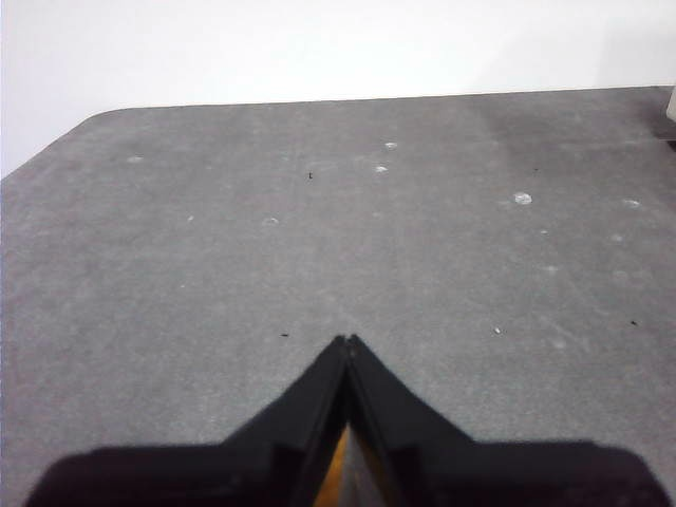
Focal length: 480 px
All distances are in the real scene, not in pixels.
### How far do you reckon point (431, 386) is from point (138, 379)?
~0.17 metres

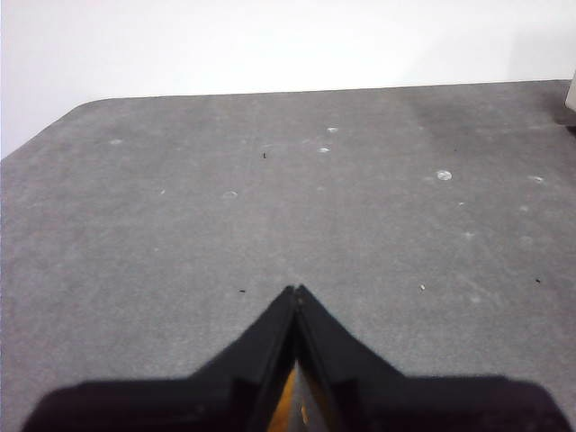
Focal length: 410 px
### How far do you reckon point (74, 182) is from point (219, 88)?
~0.35 metres

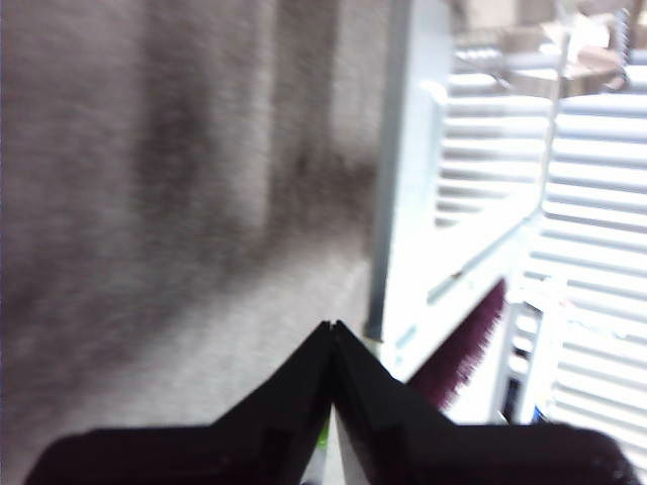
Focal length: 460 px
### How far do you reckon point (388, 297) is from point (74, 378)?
~0.07 metres

